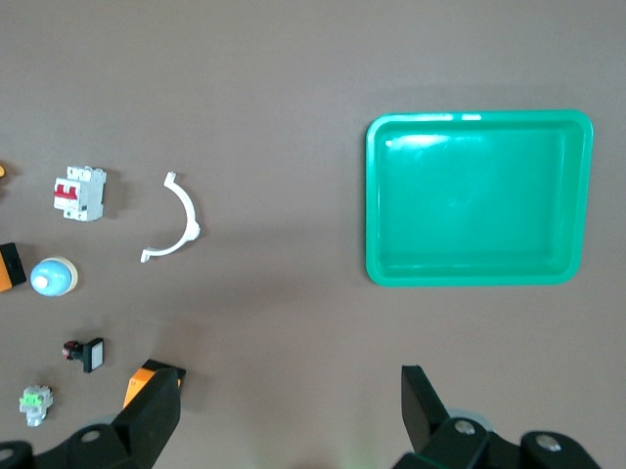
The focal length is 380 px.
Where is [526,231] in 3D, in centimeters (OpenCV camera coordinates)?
(33.8, -0.8, 60.1)

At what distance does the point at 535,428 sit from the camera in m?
0.662

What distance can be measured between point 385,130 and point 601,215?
1.213 feet

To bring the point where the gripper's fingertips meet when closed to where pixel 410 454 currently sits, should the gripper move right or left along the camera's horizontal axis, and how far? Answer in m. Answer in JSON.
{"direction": "right", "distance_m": 0.032}

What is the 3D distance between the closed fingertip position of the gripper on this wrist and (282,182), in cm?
45.9

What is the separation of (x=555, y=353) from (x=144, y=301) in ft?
2.304

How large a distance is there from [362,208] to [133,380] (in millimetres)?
455

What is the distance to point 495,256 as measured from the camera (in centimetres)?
60.9

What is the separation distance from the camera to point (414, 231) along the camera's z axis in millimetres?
606

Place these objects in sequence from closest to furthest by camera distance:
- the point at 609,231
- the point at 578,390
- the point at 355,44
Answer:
the point at 355,44
the point at 609,231
the point at 578,390

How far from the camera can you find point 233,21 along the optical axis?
55.8cm

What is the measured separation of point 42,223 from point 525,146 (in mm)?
784

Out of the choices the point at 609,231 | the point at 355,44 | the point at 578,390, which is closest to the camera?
the point at 355,44

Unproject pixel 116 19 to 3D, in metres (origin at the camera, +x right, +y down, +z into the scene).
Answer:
(-0.297, -0.325, 0.561)

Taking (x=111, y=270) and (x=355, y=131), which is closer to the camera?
(x=355, y=131)

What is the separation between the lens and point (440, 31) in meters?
0.553

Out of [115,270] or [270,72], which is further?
[115,270]

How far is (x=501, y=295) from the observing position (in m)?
0.621

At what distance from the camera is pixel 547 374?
643 millimetres

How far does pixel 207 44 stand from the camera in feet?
1.851

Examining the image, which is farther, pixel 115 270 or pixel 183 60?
pixel 115 270

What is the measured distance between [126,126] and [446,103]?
19.50 inches

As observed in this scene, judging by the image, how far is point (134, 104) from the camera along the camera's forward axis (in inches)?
22.91

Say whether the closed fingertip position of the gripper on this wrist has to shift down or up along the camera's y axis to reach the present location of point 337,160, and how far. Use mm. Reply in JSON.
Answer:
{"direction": "up", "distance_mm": 177}

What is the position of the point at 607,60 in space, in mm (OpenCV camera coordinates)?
(431, -260, 554)

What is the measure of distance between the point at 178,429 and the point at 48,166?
0.503 meters

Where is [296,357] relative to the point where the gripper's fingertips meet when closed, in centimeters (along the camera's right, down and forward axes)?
(-2.1, 14.8, 48.6)
